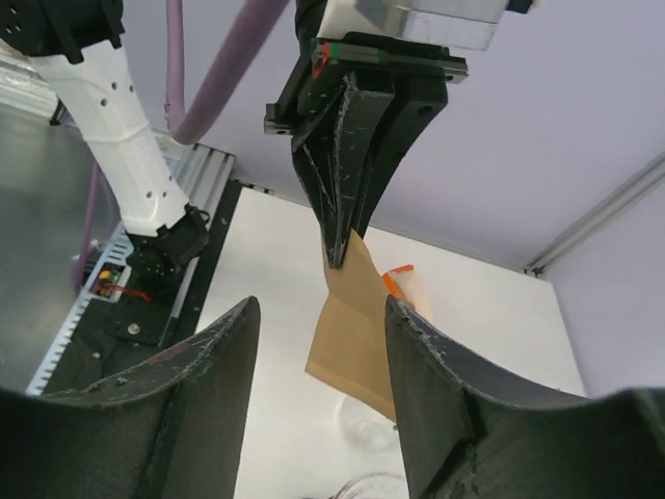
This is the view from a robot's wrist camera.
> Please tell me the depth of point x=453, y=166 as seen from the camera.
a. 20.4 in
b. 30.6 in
b.
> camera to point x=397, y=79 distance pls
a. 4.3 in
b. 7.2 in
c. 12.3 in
b.
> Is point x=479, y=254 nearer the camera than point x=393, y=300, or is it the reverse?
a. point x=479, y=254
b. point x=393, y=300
b.
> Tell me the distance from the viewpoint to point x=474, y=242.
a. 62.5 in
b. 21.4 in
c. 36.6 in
c.
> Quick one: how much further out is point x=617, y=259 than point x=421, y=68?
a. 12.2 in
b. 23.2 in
b.
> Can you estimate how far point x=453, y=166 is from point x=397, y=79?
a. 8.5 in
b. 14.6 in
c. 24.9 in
c.
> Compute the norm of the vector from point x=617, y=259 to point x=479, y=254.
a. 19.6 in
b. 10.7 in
b.
